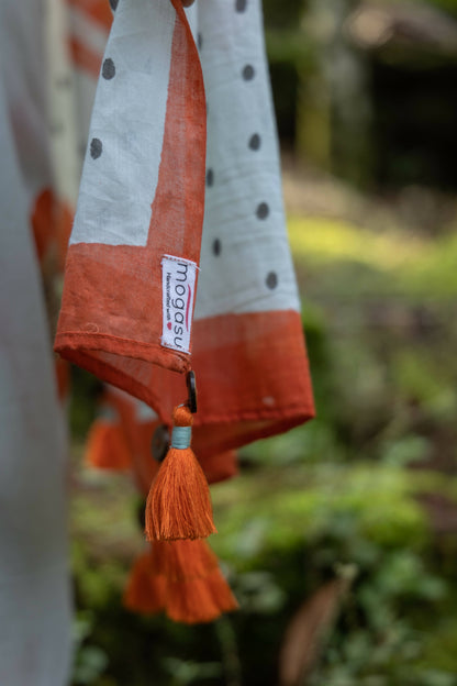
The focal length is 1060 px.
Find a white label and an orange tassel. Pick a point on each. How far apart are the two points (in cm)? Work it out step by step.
White label: at (177, 301), depth ≈ 46.9 cm
Orange tassel: at (179, 490), depth ≈ 45.9 cm
Difference in the image plane ≈ 8.3 cm
Depth difference = 46.9 - 45.9 = 1.0 cm
Total distance = √(difference in the image plane² + depth difference²) = √(8.3² + 1.0²) = 8.4 cm
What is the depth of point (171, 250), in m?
0.473
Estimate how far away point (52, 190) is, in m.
0.667
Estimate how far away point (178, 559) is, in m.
0.539
